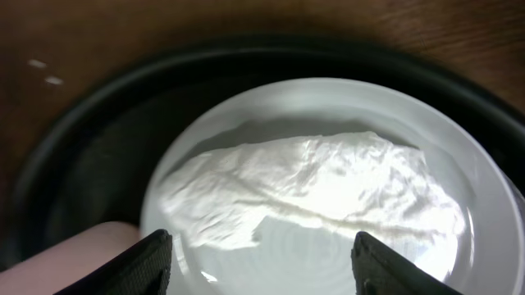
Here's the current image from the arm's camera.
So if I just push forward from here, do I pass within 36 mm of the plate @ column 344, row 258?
No.
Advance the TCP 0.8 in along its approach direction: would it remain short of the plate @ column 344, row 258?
Yes.
